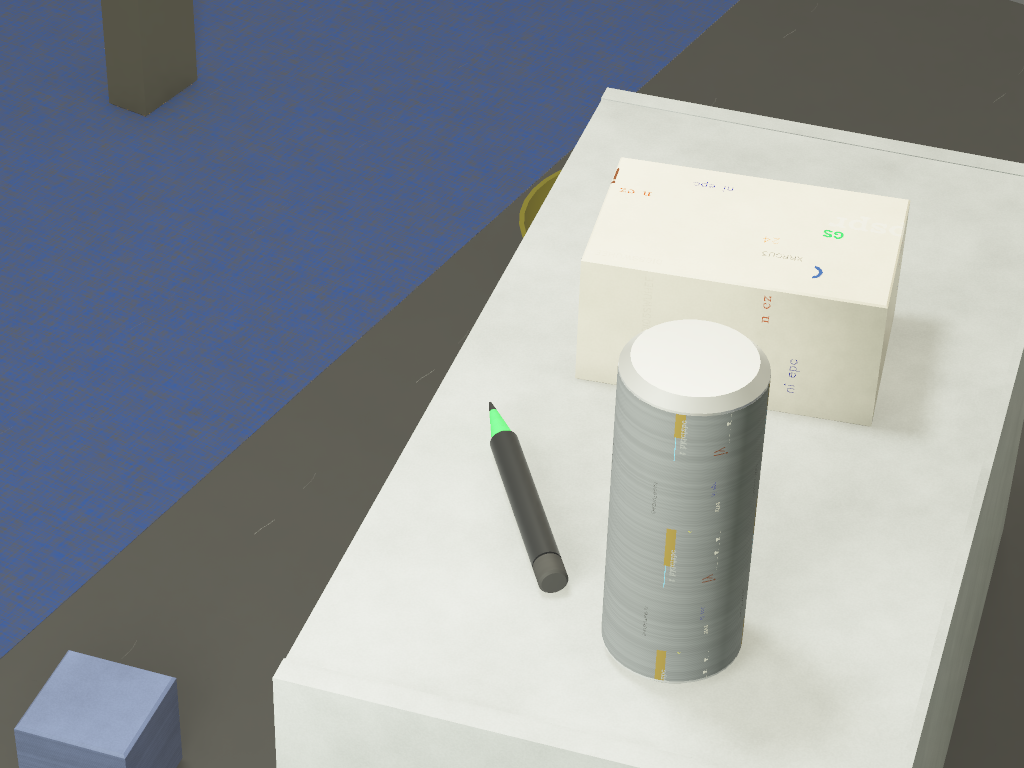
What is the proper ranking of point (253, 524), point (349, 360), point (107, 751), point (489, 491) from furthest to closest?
point (349, 360)
point (253, 524)
point (107, 751)
point (489, 491)

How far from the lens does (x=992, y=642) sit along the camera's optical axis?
1.29 m

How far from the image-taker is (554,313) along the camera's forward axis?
1.13 meters

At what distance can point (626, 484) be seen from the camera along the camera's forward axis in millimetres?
896

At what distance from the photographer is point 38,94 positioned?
3.52 meters

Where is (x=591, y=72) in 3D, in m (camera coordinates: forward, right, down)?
(3.600, 0.112, -0.440)

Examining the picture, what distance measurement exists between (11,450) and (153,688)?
1.77 metres

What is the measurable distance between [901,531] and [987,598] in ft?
1.05

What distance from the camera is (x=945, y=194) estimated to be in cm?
121.4

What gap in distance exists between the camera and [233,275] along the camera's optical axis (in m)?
3.18

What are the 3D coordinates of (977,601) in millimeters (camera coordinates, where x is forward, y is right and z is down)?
(1209, 221, 103)

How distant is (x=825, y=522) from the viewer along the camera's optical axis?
1.02m

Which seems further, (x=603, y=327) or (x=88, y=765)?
(x=88, y=765)

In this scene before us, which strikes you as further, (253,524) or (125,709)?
(253,524)

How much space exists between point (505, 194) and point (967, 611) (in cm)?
226.5

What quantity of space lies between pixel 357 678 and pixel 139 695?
256 mm

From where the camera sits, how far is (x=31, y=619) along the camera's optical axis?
267.3 cm
